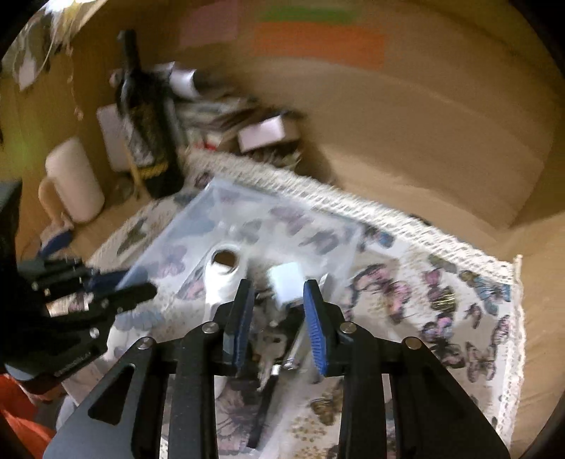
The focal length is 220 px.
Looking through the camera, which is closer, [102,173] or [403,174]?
[403,174]

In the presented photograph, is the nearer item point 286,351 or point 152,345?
point 152,345

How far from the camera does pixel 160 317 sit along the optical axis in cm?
19.2

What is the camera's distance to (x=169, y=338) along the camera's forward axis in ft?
0.587

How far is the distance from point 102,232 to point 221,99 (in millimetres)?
299

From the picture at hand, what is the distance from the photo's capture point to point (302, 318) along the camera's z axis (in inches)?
7.32

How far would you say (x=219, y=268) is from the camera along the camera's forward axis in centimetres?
19.0

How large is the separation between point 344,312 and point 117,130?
18.30 inches

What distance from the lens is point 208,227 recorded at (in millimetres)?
252

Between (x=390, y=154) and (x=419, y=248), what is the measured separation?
149 millimetres

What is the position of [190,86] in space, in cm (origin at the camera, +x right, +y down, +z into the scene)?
(-11.7, -20.8, 23.3)

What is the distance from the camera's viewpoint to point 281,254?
0.249 m

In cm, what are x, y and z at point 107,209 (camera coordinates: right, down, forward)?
(-32.6, -5.4, 33.4)

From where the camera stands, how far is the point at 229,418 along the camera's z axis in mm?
129

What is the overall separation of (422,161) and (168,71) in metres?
0.398

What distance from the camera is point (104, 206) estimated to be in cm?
34.0

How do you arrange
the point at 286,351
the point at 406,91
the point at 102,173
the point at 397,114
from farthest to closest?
the point at 102,173, the point at 397,114, the point at 406,91, the point at 286,351
